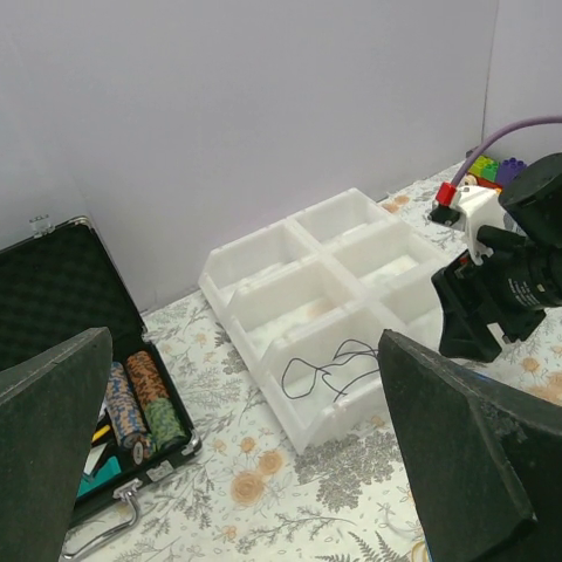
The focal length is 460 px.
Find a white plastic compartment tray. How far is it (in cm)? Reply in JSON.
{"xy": [303, 293], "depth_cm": 72.4}
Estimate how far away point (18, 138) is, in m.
0.58
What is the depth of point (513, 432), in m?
0.07
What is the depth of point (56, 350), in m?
0.12
